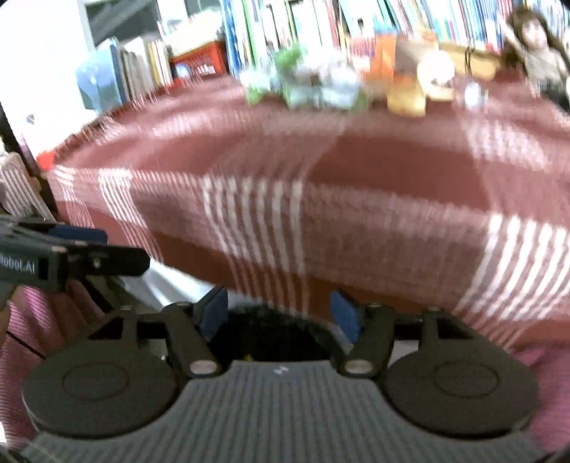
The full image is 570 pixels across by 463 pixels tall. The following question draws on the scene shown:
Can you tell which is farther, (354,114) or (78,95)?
(78,95)

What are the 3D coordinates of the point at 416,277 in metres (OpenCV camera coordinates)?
(0.084, 0.031, 0.150)

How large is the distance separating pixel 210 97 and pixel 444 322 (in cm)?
52.7

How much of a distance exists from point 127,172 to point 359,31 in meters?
0.662

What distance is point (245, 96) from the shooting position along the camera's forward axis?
0.394 m

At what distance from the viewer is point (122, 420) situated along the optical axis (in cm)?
3.4

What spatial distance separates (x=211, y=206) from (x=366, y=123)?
0.163 metres

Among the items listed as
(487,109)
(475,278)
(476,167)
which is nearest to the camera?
(475,278)

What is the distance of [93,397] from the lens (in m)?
0.037

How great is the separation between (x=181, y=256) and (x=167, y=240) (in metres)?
0.024

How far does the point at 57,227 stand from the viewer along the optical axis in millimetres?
170

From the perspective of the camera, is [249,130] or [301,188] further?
[249,130]

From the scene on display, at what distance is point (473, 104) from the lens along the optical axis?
0.249 metres

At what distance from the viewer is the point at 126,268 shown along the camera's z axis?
15.2cm

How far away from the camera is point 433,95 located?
10.93 inches

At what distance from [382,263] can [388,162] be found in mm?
70

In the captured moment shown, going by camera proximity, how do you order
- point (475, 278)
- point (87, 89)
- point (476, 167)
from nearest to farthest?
point (475, 278)
point (476, 167)
point (87, 89)

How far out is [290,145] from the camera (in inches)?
8.53

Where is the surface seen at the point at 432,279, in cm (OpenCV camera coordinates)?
(9.3, 3.2, 14.4)

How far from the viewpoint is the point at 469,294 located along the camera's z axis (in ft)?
0.442

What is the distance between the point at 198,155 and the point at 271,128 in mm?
79

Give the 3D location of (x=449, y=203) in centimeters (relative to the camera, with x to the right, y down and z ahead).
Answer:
(9.6, -1.4, 13.2)
